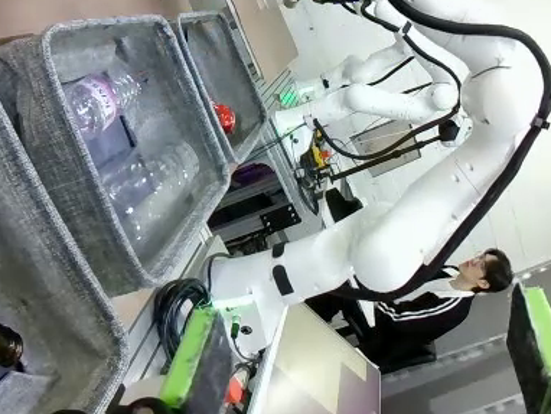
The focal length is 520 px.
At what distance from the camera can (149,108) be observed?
613 millimetres

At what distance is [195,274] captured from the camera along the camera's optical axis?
972 mm

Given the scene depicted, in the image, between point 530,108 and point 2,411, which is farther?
point 530,108

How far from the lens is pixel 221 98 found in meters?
0.936

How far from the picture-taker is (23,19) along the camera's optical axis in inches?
18.71

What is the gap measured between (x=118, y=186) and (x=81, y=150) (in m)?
0.199

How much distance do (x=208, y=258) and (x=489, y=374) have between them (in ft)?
6.983

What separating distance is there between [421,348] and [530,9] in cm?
213.8

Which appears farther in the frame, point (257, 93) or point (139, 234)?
point (257, 93)

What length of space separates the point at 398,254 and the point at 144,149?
1.475 feet

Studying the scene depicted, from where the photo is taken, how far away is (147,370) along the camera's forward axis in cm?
73.5

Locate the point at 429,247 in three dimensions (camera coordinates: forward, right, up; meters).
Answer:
(0.839, 0.253, -0.069)

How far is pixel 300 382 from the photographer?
1098mm

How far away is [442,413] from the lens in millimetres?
2474

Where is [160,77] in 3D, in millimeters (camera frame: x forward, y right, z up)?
(607, -139, 155)

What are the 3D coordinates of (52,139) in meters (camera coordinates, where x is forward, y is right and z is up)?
(0.349, -0.160, 0.047)

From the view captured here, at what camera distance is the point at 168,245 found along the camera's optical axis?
0.480 metres

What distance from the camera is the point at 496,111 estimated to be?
29.19 inches

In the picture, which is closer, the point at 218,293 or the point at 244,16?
the point at 218,293

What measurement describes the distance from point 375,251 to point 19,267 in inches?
24.51

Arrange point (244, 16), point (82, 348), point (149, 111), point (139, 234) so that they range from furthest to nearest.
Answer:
point (244, 16)
point (149, 111)
point (139, 234)
point (82, 348)

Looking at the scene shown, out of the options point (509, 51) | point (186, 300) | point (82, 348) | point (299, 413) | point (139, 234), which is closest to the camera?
point (82, 348)

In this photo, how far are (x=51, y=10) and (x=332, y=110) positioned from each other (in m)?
1.499
